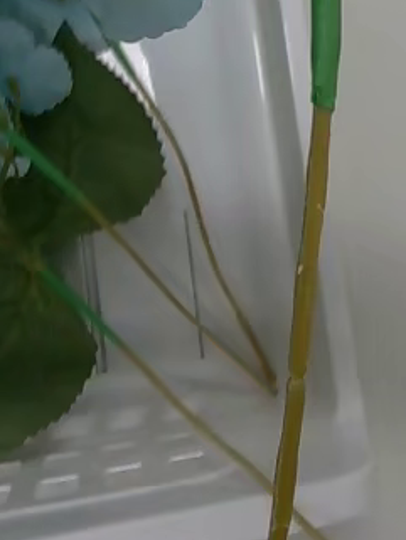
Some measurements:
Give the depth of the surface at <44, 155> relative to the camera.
I'd say 0.298 meters.

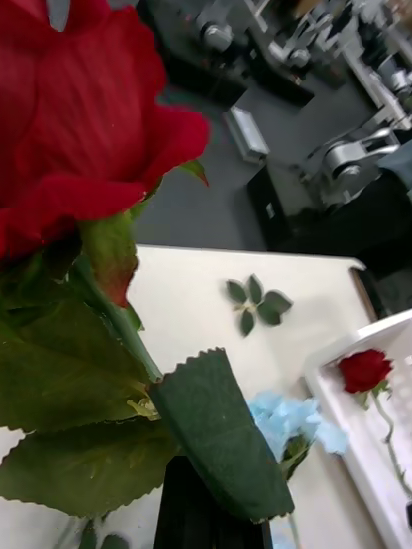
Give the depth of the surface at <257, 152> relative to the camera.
I'd say 2.519 meters.

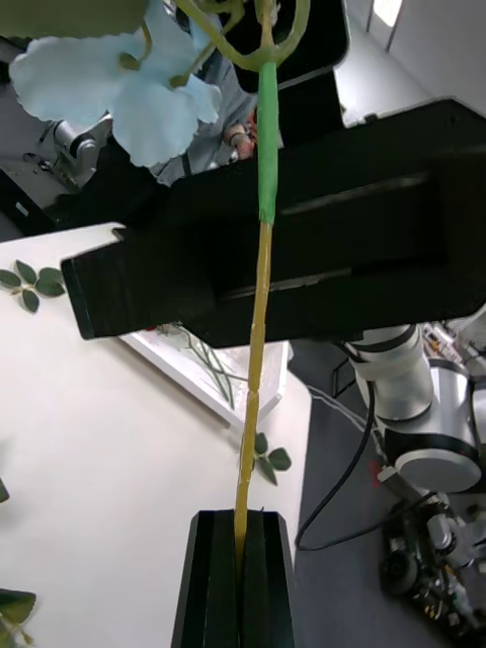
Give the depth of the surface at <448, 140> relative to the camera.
I'd say 0.115 meters.

